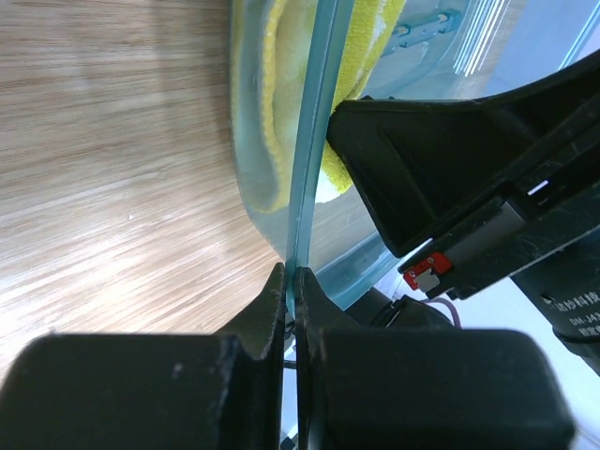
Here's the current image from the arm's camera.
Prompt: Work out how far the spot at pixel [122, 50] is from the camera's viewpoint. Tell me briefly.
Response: In this image, the depth of the spot at pixel [122, 50] is roughly 12.4 centimeters.

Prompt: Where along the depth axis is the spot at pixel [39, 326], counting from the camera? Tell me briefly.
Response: The distance between the lens and the spot at pixel [39, 326] is 16.0 centimeters.

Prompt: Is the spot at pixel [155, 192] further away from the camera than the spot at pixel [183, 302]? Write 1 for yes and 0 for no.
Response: 0

